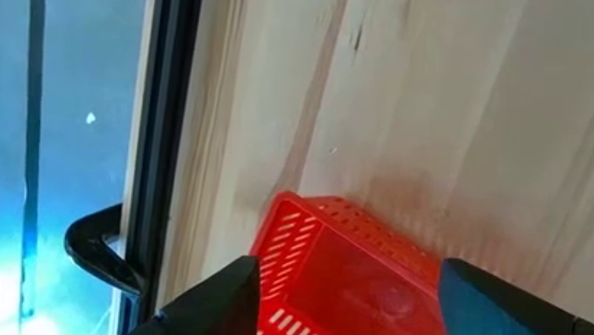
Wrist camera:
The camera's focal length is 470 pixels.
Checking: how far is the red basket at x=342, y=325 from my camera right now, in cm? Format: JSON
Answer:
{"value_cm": 29.7}
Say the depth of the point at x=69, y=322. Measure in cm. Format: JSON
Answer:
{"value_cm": 173.8}
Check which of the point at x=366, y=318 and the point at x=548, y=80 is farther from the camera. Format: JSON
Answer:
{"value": "point at x=366, y=318"}
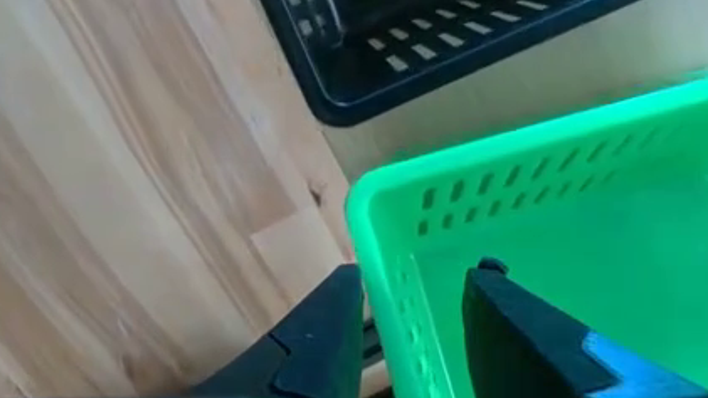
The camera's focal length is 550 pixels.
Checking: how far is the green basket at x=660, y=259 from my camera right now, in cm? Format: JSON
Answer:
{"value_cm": 16.4}
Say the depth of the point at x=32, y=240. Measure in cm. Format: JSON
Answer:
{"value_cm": 32.1}
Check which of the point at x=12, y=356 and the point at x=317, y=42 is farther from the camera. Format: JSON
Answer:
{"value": "point at x=12, y=356"}
